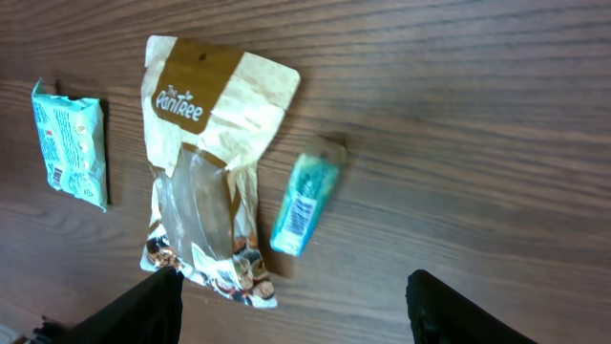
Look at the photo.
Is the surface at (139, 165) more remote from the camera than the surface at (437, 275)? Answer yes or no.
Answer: yes
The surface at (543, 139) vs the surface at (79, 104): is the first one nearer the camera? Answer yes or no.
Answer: yes
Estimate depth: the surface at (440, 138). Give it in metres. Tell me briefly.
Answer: It's about 0.210 metres away.
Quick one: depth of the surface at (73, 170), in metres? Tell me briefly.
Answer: Looks like 0.325 metres.
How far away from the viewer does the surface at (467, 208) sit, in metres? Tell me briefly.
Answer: 0.217 metres.
